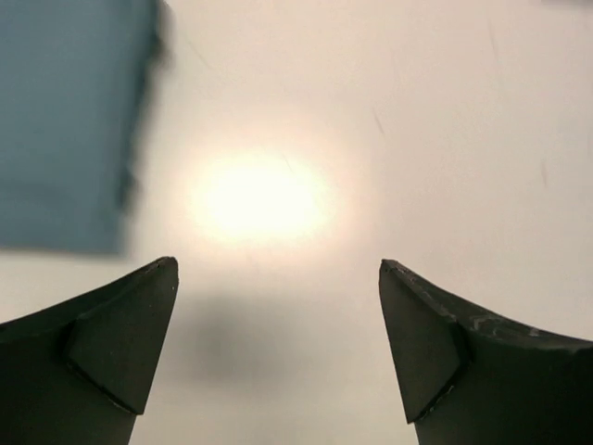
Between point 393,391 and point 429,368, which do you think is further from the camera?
point 393,391

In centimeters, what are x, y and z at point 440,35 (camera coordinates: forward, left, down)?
(38.9, -16.3, -20.6)

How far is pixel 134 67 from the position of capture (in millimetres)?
320

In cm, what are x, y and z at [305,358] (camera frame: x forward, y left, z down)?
(35.2, -1.5, 12.8)

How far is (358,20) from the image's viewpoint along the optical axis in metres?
0.375

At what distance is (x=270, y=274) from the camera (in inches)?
13.80

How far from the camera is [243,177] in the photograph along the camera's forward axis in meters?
0.350

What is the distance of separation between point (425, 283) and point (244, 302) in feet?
0.836

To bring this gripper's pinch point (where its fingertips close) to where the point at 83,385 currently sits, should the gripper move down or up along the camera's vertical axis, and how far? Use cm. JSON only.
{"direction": "down", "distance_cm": 2.1}

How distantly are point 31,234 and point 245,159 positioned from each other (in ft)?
0.638

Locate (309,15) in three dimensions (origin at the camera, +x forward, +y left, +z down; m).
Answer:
(0.367, -0.021, -0.214)

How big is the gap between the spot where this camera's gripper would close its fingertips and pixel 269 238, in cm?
20.3

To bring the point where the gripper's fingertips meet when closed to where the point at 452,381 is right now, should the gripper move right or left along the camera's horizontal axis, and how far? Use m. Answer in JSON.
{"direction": "right", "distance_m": 0.042}

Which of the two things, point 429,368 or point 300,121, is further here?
point 300,121

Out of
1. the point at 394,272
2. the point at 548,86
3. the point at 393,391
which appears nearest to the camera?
the point at 394,272

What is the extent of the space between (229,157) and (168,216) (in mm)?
80

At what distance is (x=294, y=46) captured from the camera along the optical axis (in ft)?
1.192

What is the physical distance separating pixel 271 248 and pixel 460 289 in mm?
204

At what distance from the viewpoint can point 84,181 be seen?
304 mm

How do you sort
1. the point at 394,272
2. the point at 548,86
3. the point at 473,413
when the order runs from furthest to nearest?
the point at 548,86 → the point at 394,272 → the point at 473,413

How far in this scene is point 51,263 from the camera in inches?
12.62

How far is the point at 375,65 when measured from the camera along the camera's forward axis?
376mm

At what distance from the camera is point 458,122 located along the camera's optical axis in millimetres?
388

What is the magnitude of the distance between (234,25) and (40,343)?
35.9cm

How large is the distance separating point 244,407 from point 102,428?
0.275 m

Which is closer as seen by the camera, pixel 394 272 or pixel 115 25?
pixel 394 272

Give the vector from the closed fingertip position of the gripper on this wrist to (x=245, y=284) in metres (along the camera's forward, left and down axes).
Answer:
(0.197, 0.037, 0.038)
